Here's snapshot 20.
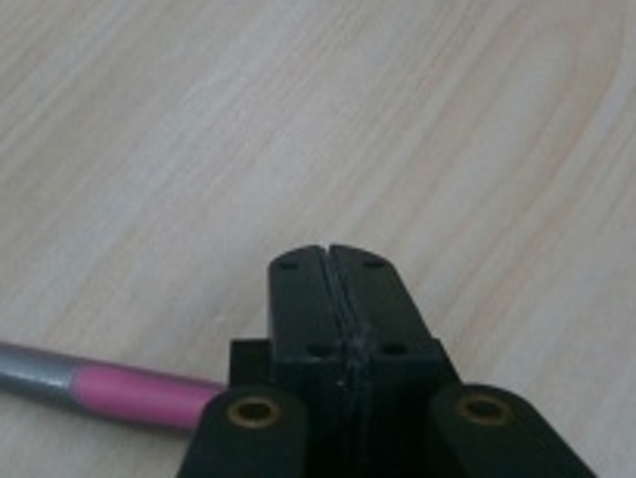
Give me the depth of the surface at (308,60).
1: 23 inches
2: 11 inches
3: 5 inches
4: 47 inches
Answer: 3: 5 inches
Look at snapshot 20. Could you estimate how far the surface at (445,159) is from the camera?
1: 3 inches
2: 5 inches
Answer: 2: 5 inches
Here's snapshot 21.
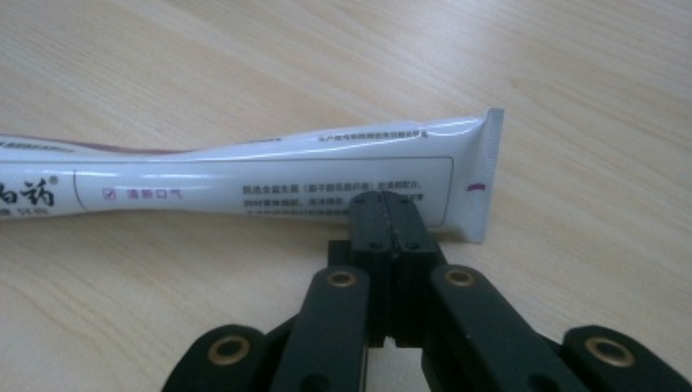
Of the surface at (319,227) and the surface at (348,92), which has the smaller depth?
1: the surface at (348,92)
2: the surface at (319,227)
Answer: 2: the surface at (319,227)
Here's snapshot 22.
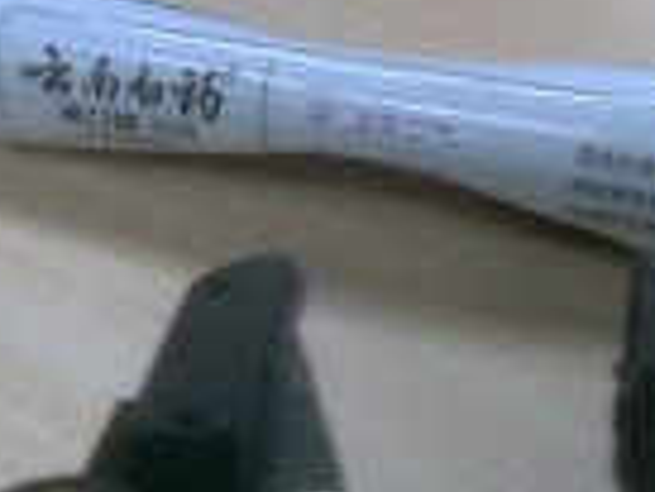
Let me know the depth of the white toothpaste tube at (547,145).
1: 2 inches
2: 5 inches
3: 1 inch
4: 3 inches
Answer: 2: 5 inches
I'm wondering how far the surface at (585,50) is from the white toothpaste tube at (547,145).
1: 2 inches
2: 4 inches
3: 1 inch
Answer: 1: 2 inches
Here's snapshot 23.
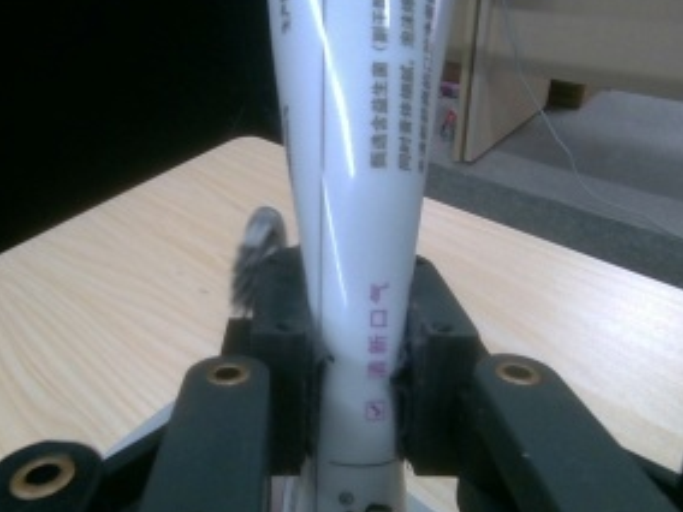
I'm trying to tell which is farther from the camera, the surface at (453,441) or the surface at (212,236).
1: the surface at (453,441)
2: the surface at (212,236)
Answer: 2: the surface at (212,236)
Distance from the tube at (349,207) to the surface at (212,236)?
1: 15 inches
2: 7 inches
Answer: 1: 15 inches
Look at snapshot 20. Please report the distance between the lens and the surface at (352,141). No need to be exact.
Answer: 5 inches
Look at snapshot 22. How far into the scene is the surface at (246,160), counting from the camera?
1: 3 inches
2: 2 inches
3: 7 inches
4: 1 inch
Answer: 3: 7 inches
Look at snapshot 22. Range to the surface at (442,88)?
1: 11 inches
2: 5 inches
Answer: 2: 5 inches
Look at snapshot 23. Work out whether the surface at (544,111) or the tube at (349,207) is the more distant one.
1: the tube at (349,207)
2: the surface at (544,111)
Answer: 2: the surface at (544,111)
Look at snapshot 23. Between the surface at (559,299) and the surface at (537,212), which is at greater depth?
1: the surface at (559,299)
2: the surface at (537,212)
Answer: 2: the surface at (537,212)
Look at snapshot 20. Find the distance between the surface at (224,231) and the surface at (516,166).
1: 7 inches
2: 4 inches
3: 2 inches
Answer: 3: 2 inches
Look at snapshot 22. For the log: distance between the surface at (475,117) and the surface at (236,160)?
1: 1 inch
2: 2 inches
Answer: 2: 2 inches
